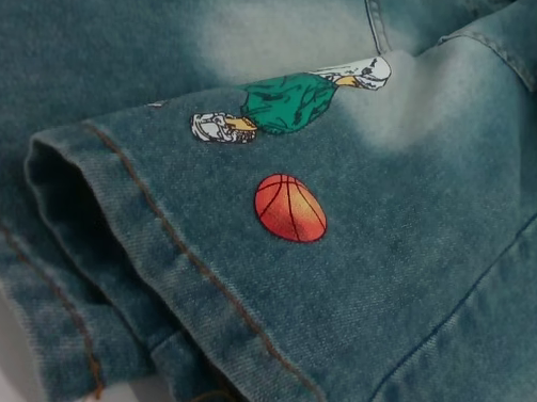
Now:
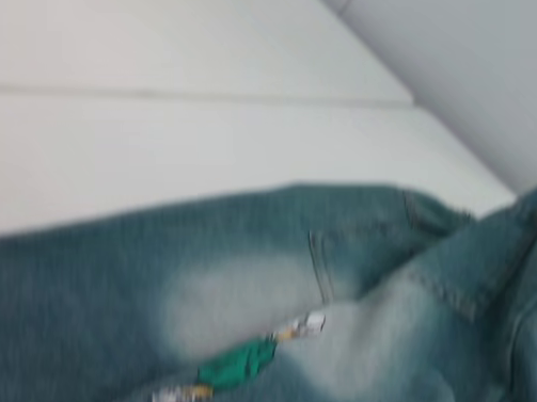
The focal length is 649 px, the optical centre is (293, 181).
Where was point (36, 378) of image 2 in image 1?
[60, 70]
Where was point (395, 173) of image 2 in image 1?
out of view
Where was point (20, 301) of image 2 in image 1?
out of view
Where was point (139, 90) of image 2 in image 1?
out of view
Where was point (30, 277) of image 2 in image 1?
out of view
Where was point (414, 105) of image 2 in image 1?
out of view
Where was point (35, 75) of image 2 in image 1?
out of view
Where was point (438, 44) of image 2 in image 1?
out of view
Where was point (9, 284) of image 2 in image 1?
out of view
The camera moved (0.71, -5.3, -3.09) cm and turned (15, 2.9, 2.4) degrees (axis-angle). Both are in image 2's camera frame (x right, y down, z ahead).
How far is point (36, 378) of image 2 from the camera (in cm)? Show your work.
Match in image 1: (60, 70)
Lens distortion: small
With the camera's turn undone = (60, 70) rotated by (-15, -2.9, -2.4) degrees = (23, 251)
Shift in y = 251 − 378 = -127 px
Pixels from centre = 251 − 181 = 70 px
Depth = (focal length × move down − pixels from centre × move ahead) ÷ shift = (649 × (-5.3) − 70 × (-3.09)) ÷ (-127) = (-3439.7 − (-216.3)) ÷ (-127) = -3223.4 ÷ (-127) = 25.4 cm
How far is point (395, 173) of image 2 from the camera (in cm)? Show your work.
Match in image 1: out of view, so can't triangulate
Depth ≈ 63.8 cm
